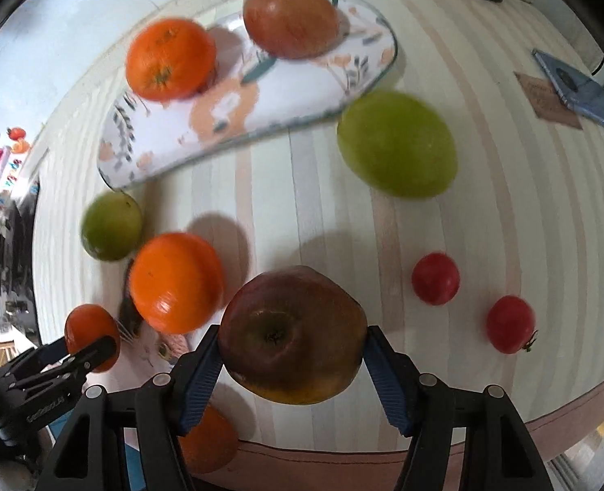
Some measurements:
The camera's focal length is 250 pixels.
camera to pixel (194, 274) distance pls
=> 113mm
Say whether pixel (277, 310) sits closer to the lens than pixel (483, 224) does. (yes/no)
=> yes
does pixel (162, 162) sit further than 70mm away from the lens
(yes/no)
=> yes
Kindly provide the distance between pixel (162, 162) and pixel (277, 310).
=> 153mm
distance from camera to pixel (133, 386)?
=> 172mm
Not the pixel distance, the real one: how far is pixel (486, 279) from pixel (483, 224)?
=> 31mm
How far apart are pixel (390, 161) and pixel (194, 274) in real space, point to point?
=> 102mm
